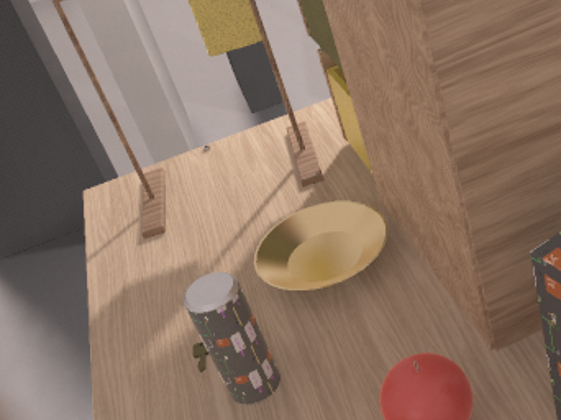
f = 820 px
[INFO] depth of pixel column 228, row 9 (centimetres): 104.6
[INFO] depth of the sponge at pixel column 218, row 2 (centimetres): 104.1
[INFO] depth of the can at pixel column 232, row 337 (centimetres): 75.7
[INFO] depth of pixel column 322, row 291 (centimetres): 91.8
